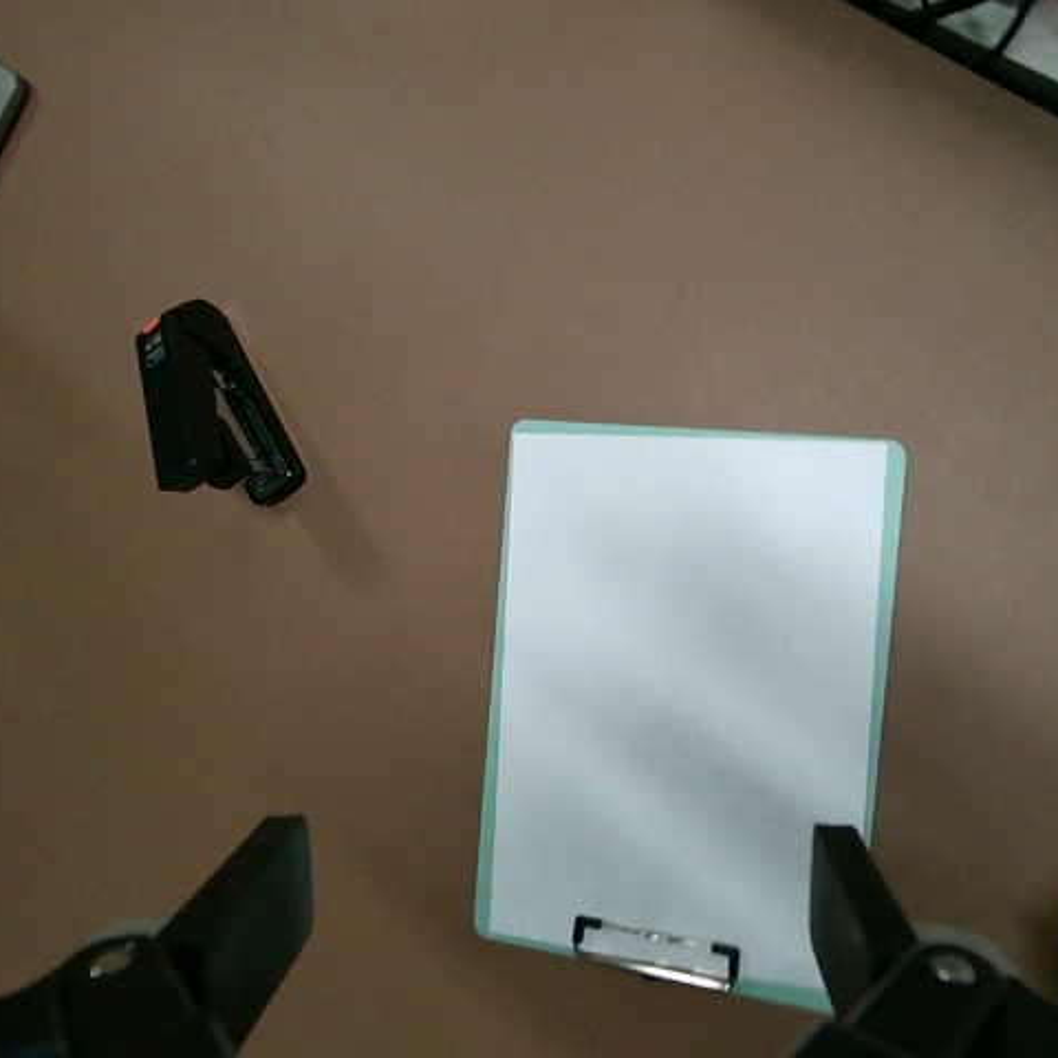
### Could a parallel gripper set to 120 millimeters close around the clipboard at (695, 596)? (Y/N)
N

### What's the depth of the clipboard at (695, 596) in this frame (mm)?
475 millimeters

